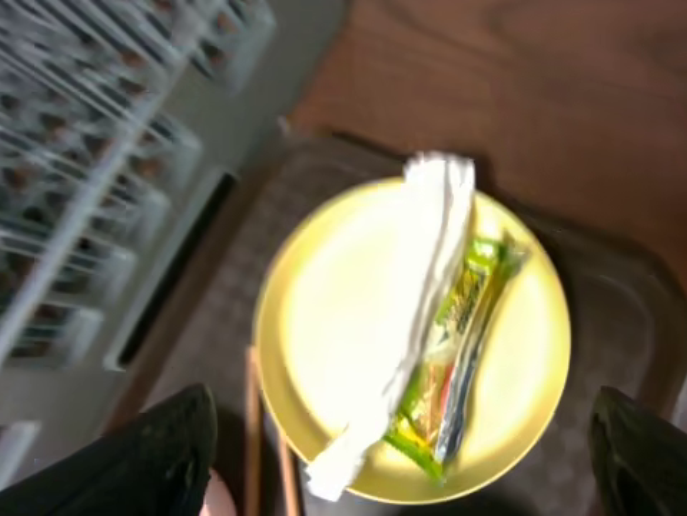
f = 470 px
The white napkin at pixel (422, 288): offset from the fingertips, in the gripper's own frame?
The hand-frame displacement from the fingertips to the white napkin at pixel (422, 288) is 1.4 centimeters right, 5.3 centimeters down and 15.6 centimeters forward.

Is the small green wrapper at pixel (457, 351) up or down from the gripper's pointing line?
The gripper should go down.

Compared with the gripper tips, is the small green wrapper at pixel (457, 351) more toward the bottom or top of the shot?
The small green wrapper at pixel (457, 351) is nearer the top of the shot than the gripper tips.

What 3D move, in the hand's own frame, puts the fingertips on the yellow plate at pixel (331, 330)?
Go 4.3 centimeters left, 9.6 centimeters down and 17.9 centimeters forward.

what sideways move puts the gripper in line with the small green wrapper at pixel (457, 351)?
3.4 centimeters right or so.

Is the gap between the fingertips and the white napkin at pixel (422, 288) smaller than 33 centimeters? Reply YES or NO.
YES

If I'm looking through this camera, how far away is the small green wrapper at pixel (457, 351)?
Close to 26.7 centimeters.

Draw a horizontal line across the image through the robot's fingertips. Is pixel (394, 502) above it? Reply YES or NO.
NO.

